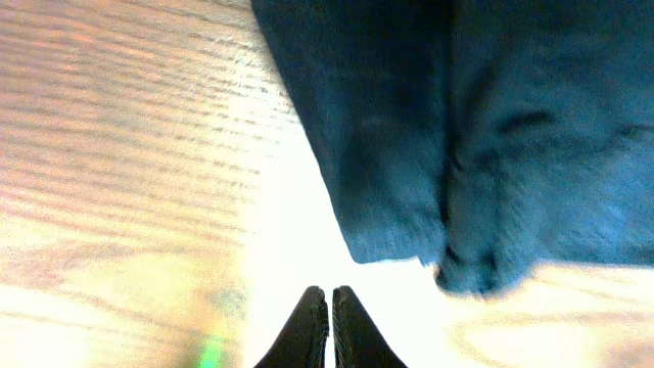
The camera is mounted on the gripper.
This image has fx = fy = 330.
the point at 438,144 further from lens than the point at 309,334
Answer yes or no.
Yes
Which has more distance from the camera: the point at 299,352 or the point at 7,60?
The point at 7,60
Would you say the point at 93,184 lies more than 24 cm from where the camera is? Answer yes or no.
No
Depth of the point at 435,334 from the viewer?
16.8 cm
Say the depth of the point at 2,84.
9.8 cm
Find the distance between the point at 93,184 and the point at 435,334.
16.6 cm
